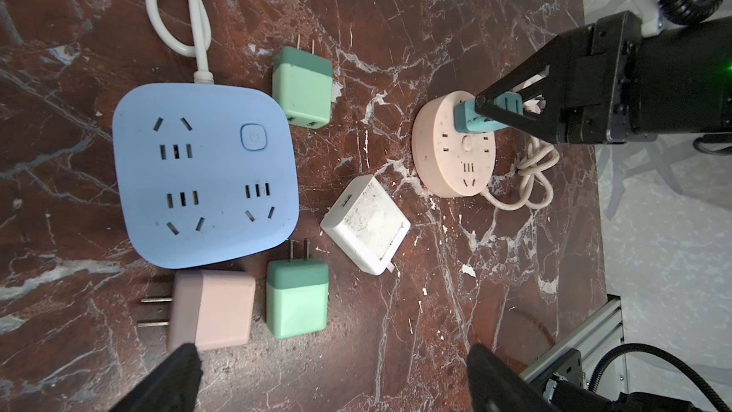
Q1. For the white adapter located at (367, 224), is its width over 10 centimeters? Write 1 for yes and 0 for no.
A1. 0

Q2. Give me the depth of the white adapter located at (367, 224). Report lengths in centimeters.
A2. It's 22.1 centimeters away.

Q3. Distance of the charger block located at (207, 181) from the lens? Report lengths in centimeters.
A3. The camera is 16.5 centimeters from the charger block located at (207, 181).

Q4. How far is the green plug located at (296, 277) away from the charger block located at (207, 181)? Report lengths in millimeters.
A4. 83 millimeters or so.

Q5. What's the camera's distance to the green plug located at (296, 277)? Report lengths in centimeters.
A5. That's 19.6 centimeters.

